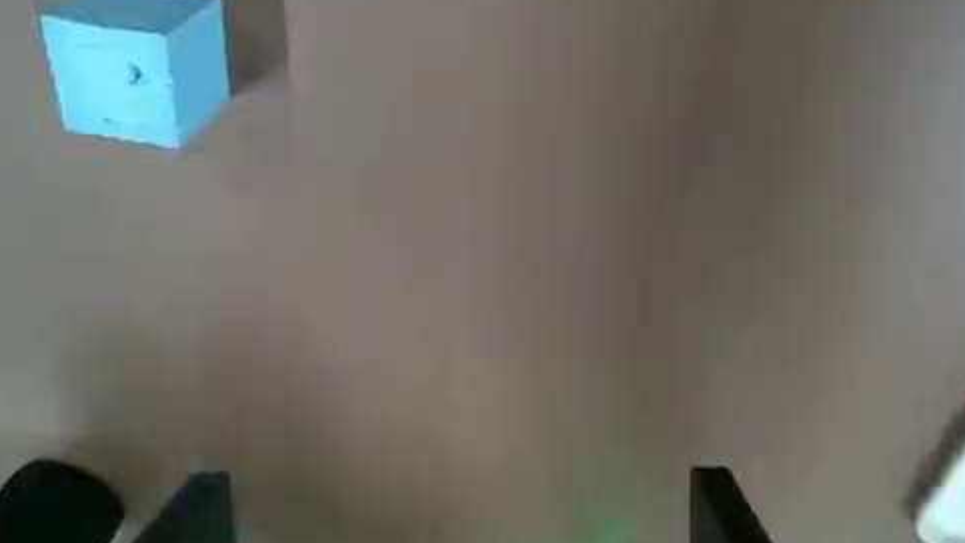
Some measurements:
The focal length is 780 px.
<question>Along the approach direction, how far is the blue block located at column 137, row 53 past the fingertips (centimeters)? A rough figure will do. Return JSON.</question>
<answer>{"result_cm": 21}</answer>
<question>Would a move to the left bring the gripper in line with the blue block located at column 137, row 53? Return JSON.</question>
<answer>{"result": true}</answer>
